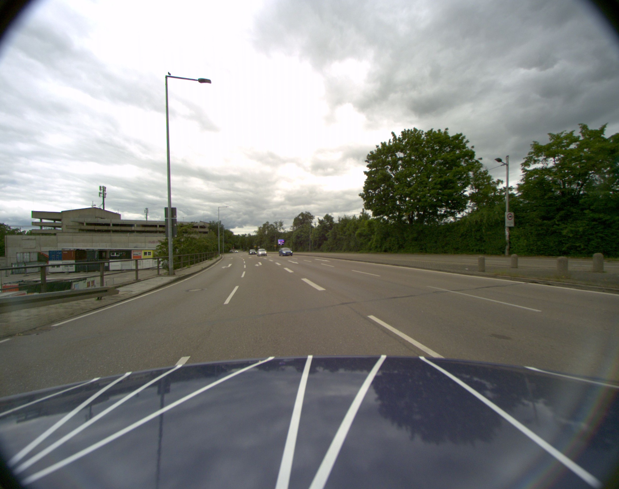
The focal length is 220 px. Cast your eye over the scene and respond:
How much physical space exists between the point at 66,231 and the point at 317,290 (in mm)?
112429

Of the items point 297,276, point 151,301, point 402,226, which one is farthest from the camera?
point 402,226

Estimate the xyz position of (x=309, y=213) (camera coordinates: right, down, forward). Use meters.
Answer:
(-0.51, -11.06, 72.84)

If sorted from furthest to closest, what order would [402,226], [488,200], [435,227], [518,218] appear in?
[402,226]
[435,227]
[488,200]
[518,218]

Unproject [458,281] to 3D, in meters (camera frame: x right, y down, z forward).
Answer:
(6.17, 1.42, 9.04)

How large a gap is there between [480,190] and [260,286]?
82.9ft

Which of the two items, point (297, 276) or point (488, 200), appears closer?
point (297, 276)

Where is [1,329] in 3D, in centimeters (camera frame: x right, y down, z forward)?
(-676, 179, 475)

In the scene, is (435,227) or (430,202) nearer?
(430,202)

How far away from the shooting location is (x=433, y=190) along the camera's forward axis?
22307 mm

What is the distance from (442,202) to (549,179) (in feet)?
26.8

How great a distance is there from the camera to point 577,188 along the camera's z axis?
1661 centimetres

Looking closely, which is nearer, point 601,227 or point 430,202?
point 601,227

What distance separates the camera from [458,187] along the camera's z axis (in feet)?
70.5

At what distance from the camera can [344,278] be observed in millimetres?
10805

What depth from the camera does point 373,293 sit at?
23.6 ft

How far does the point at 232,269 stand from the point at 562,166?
25578mm

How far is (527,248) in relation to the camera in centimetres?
1720

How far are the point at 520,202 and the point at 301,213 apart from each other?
58.8 metres

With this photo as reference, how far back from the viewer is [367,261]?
61.4 ft

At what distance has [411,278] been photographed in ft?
33.4

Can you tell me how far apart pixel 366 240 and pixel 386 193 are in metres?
12.9

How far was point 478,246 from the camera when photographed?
20.8m
